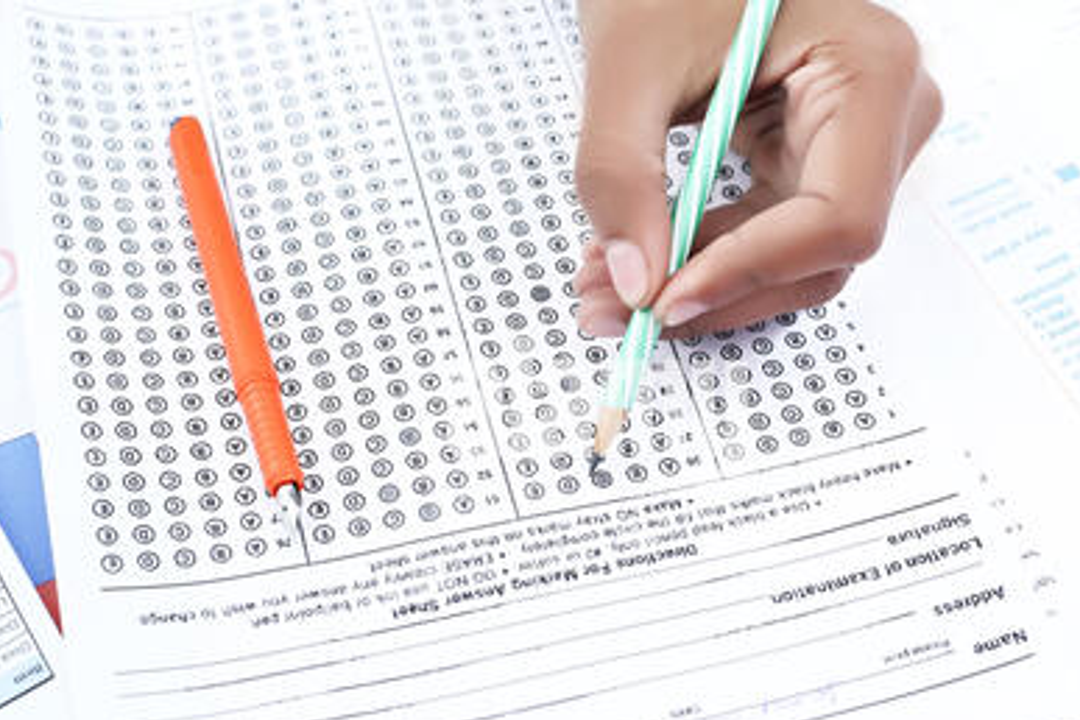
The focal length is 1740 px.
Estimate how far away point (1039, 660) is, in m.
0.464
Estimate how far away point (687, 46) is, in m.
0.503
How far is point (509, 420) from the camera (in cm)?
48.9
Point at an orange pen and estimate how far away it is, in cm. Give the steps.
Pixel: (238, 325)
Endpoints: (182, 118), (288, 537)
Apparent span = √((288 − 182)² + (537 − 118)²) = 432 px
Real span ≈ 12.2 cm
Depth = focal length × real span ÷ apparent span = 1740 × 12.2 ÷ 432 = 49.1 cm
